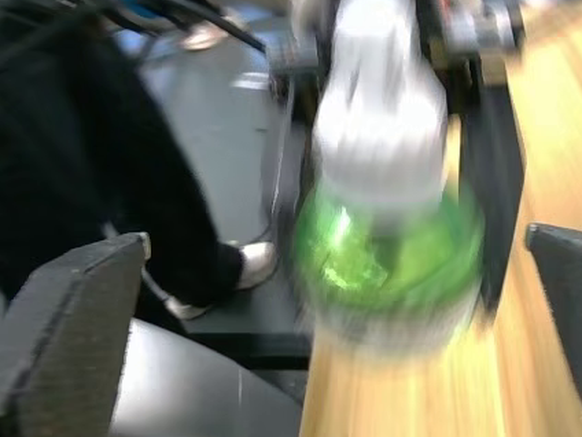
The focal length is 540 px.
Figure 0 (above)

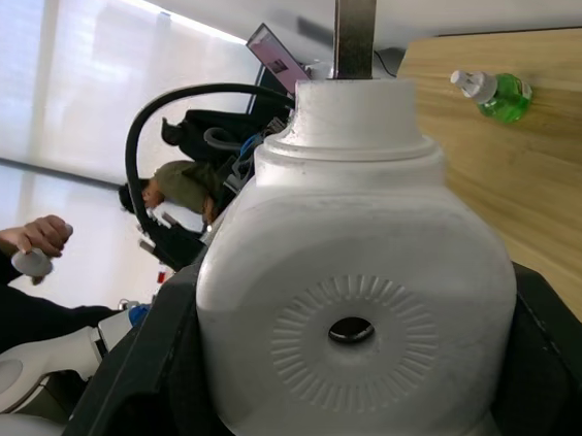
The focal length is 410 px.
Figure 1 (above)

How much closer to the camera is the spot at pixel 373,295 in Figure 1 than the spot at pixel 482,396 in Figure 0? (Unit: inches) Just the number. 7.5
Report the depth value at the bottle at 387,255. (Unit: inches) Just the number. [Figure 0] 4.9
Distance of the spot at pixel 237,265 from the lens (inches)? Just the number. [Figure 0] 47.3
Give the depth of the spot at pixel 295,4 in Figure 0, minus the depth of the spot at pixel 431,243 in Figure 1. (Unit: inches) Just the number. 4.2
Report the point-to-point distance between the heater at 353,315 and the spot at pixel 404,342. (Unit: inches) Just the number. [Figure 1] 0.4
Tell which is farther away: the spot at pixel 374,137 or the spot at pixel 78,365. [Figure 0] spot at pixel 374,137
